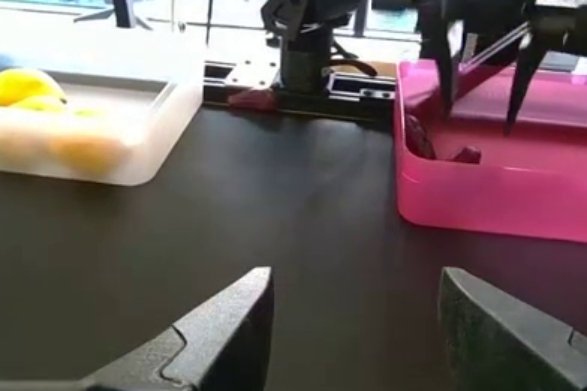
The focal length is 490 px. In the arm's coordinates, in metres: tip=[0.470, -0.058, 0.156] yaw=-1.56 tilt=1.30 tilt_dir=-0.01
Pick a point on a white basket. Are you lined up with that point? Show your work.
White basket: at (11, 120)
Going straight down, the gripper lands: below the image
Offset right in the image: about -0.243 m
Offset up in the image: about 0.266 m
Image right, in the arm's axes = (cos(yaw), sin(yaw)) = (cos(-1.56), sin(-1.56)) = (0.011, -1.000)
Image up, in the arm's axes = (-sin(yaw), cos(yaw)) = (1.000, 0.011)
Move = offset right * image right + offset up * image up = -0.243 * (0.011, -1.000) + 0.266 * (1.000, 0.011) = (0.263, 0.246) m
New position = tip + move = (0.470, -0.058) + (0.263, 0.246) = (0.733, 0.188) m
Distance to move = sqrt(0.263^2 + 0.246^2) = 0.360 m
Lined up (within 0.02 m)? 0.360 >= 0.02, so no
